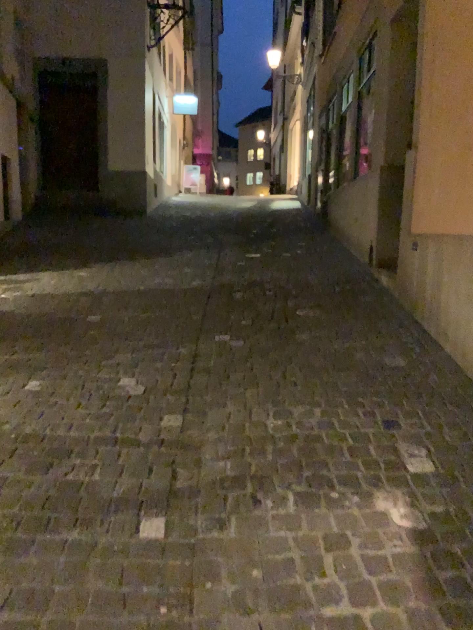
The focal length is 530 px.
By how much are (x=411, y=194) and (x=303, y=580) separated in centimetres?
301

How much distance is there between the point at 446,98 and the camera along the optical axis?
3.45m

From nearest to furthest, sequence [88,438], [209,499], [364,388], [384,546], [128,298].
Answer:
[384,546]
[209,499]
[88,438]
[364,388]
[128,298]

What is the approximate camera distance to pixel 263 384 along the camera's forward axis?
289 centimetres

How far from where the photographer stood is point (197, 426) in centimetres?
246

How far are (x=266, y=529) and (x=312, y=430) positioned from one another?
689 mm

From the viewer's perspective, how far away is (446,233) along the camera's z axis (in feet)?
11.5

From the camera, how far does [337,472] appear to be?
2068 mm

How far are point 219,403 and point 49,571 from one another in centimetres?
123

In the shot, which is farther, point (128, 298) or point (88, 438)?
point (128, 298)

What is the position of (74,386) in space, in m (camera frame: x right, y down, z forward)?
(-0.86, 0.42, 2.81)

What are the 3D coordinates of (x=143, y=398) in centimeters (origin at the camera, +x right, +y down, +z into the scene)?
(-48, 47, 272)

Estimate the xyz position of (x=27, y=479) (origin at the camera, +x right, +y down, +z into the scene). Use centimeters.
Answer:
(-79, 66, 201)

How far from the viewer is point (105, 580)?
5.13ft

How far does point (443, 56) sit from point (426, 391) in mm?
2201

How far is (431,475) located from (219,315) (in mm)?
2302

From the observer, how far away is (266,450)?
2.24 meters

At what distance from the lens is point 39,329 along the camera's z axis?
363 cm

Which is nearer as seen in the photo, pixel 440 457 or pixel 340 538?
pixel 340 538

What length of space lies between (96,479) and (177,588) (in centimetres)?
62

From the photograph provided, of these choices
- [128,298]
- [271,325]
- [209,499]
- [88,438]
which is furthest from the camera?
[128,298]

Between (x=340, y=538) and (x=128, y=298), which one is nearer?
(x=340, y=538)

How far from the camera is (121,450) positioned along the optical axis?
2.24 metres
